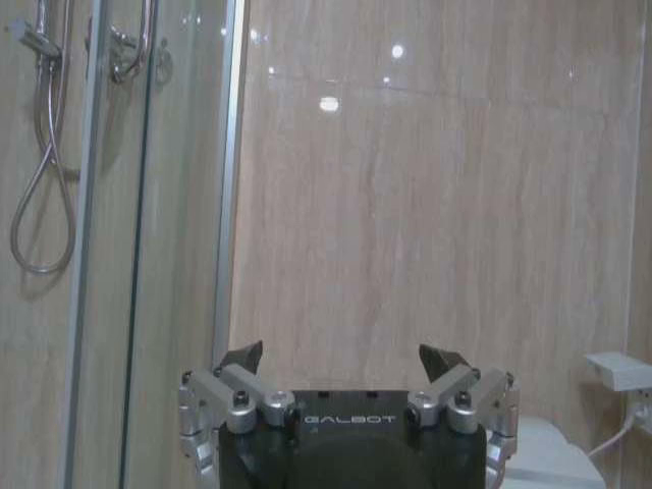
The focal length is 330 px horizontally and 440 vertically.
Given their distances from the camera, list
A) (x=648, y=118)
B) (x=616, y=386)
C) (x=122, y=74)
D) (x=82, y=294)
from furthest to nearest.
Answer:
(x=648, y=118) > (x=616, y=386) > (x=122, y=74) > (x=82, y=294)

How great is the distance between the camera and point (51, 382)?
80.7 centimetres

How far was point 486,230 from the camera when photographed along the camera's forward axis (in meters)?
0.87

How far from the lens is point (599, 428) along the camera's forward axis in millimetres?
833

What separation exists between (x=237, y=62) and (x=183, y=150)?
325 mm

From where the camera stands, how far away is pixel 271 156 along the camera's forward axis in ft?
2.89

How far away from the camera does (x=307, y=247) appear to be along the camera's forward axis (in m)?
0.86

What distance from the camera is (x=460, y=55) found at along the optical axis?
2.911 feet

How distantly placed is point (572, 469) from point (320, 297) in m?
0.56

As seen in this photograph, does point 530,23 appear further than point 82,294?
Yes

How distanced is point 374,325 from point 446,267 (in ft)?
0.74

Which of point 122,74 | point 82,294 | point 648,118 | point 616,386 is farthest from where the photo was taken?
point 648,118

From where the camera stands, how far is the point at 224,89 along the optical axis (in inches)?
32.78

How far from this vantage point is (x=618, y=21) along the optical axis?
0.88 meters

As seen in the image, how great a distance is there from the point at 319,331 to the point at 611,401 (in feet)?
2.54

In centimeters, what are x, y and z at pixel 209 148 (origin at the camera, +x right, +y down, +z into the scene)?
(-27.2, -17.4, 76.5)

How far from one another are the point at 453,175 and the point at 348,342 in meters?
0.43

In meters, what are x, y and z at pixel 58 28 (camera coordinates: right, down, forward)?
(-0.677, -0.417, 0.835)

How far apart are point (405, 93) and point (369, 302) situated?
17.04 inches

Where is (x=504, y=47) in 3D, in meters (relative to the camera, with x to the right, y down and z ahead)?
(0.483, -0.408, 0.885)

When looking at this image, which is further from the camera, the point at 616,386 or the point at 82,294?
the point at 616,386

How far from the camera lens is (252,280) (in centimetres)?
85.3
